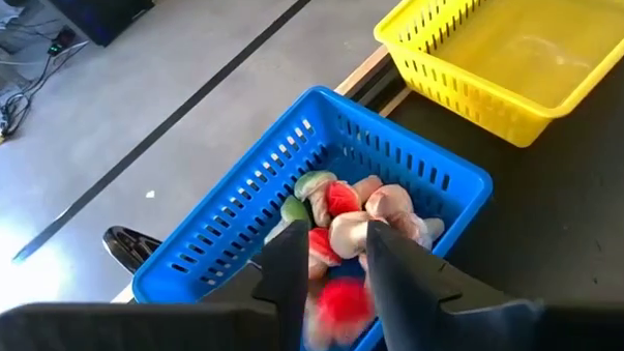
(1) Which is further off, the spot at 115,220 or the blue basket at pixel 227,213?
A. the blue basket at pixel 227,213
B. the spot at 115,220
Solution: B
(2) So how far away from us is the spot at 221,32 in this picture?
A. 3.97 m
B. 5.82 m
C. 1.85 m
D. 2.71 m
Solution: C
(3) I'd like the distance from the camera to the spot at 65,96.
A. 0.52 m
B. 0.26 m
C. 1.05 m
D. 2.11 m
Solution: D
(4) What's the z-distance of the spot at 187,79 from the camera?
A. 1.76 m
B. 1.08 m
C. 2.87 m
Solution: A
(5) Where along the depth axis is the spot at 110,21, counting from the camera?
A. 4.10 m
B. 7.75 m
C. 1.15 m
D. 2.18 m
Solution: D
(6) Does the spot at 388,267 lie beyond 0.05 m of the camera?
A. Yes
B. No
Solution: A
